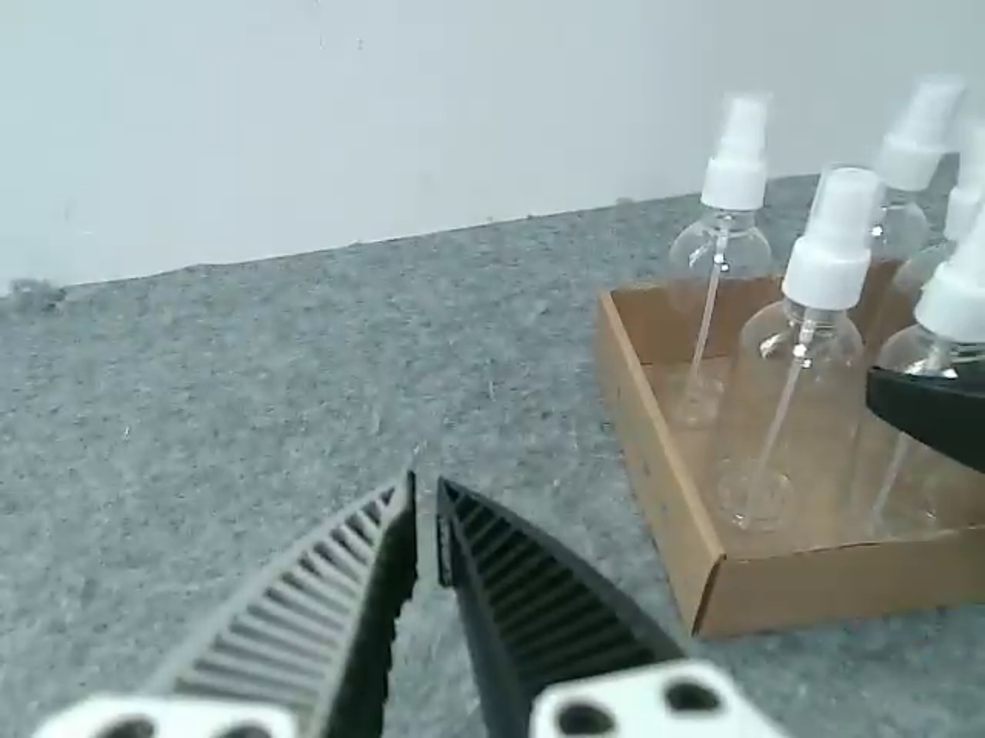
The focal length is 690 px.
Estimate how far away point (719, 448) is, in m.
0.309
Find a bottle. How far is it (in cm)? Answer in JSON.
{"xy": [724, 246], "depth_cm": 30.3}
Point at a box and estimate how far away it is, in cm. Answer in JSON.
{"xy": [736, 585], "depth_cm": 24.3}
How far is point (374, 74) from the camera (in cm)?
48.1
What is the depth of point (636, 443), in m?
0.313
